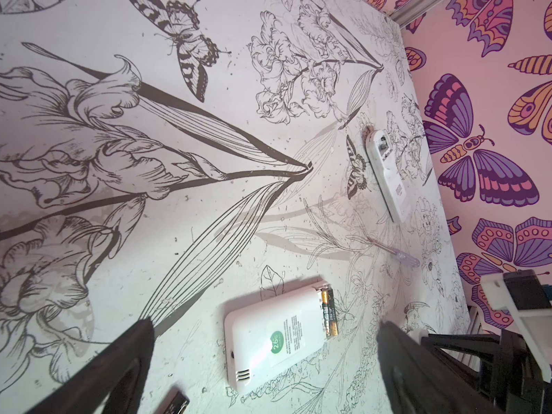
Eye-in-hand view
1. How far does the camera sit from the smooth white remote seen at x=276, y=333? [centimeters] A rough figure will do.
20 cm
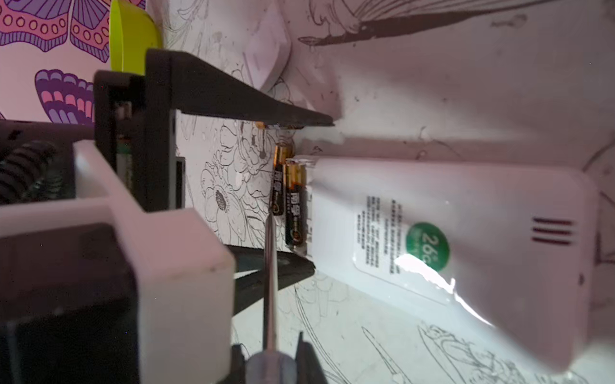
2. How far does the camera sit from the spot at pixel x=220, y=333? [centimeters] A rough figure will do.
6 cm
